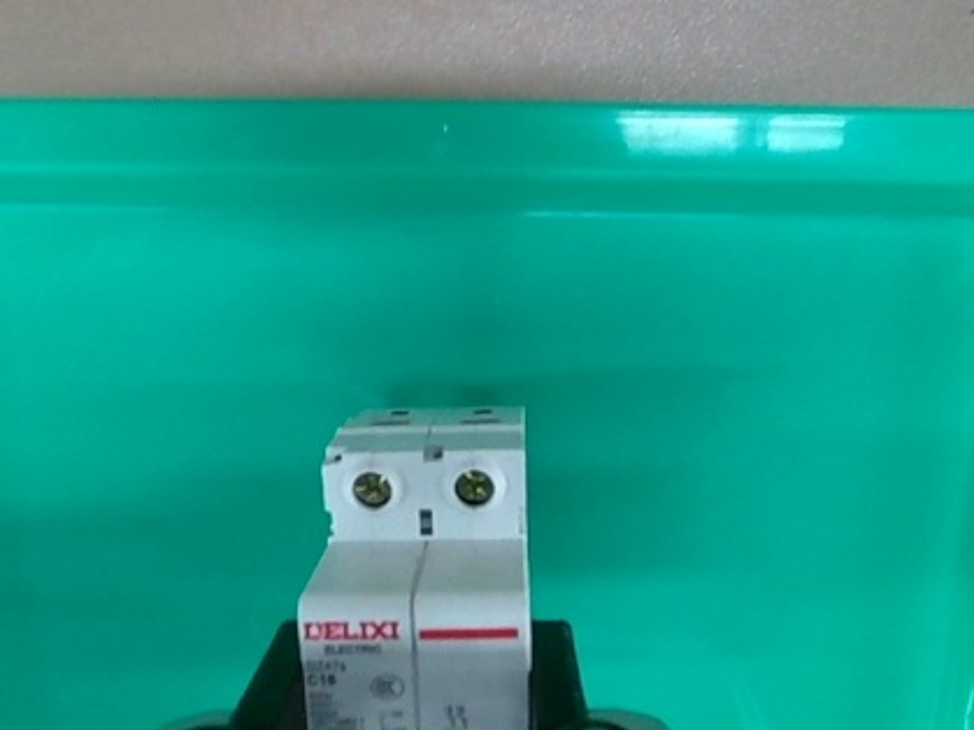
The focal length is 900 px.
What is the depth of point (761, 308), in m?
0.207
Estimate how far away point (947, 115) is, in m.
0.170
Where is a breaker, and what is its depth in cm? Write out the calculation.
Location: (417, 628)
Edge pixels: (301, 651), (531, 644)
Apparent size = √((531 − 301)² + (651 − 644)²) = 230 px
Physical size ≈ 3.6 cm
Distance = focal length × physical size / apparent size = 900 × 3.6 / 230 = 14.1 cm
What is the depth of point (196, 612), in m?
0.232
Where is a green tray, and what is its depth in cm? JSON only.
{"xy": [840, 361], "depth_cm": 21.0}
